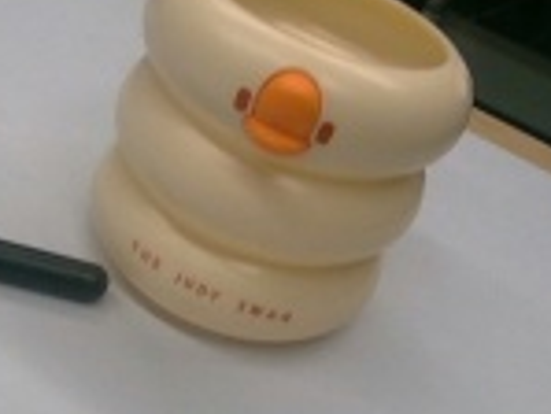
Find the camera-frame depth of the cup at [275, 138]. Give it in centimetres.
20.6

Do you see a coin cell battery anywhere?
Nope.

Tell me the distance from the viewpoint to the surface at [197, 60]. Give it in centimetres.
21.2

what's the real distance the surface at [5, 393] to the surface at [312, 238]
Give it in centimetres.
9.3

